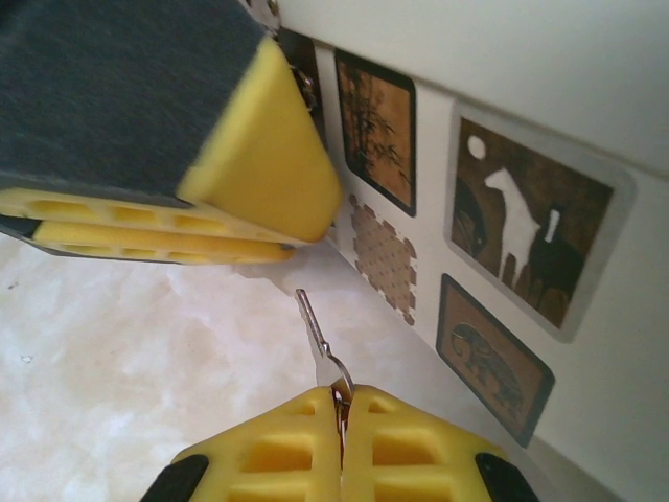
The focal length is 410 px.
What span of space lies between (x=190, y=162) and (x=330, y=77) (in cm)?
4.1

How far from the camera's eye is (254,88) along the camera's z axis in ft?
0.234

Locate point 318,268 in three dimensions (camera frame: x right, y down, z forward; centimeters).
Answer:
(-0.8, 0.6, 19.4)

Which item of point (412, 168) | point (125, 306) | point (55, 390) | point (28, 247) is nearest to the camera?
point (412, 168)

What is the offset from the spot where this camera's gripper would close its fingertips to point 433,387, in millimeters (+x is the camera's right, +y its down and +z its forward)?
(36, 13, 58)

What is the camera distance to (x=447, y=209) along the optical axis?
0.067 meters

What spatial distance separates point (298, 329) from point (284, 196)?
0.345 feet

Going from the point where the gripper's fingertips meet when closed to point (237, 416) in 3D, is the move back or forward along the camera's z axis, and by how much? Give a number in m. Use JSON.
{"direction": "forward", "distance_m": 0.067}

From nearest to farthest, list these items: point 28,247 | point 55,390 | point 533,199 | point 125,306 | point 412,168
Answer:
point 533,199
point 412,168
point 55,390
point 125,306
point 28,247

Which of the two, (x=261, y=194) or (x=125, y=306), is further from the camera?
(x=125, y=306)

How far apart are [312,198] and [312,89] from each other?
0.092 ft

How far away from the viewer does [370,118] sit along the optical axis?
0.082 meters

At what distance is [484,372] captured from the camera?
0.076 metres

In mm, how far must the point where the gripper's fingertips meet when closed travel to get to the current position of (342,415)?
16

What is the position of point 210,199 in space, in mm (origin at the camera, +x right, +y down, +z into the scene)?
(-20, -9, 67)

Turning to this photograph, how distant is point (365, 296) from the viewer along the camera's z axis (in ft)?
0.591

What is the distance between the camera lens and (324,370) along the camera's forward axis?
0.323ft

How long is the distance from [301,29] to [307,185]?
36 millimetres

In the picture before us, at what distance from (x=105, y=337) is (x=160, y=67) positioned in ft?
0.559

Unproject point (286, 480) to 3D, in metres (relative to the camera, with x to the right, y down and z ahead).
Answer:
(-0.007, 0.032, 0.058)

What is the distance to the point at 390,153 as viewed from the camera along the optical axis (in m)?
0.078

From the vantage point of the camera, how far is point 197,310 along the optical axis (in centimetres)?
19.5

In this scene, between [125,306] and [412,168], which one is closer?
[412,168]

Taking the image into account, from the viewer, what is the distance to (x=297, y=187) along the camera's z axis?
0.085 meters

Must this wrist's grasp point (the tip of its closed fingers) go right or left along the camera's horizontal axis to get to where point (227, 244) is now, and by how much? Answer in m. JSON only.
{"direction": "left", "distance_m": 0.028}

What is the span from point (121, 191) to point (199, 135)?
0.015 meters

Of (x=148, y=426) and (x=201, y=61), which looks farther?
(x=148, y=426)
